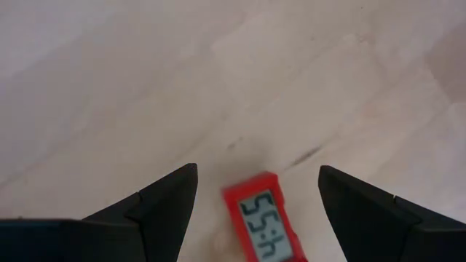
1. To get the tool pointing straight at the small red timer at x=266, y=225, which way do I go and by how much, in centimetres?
Move 0.8 cm right and 4.4 cm down to align with the small red timer at x=266, y=225.
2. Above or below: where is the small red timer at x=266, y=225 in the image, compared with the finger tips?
In the image, the small red timer at x=266, y=225 is below the finger tips.
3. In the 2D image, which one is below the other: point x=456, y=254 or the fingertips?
In the 2D image, point x=456, y=254 is below the fingertips.
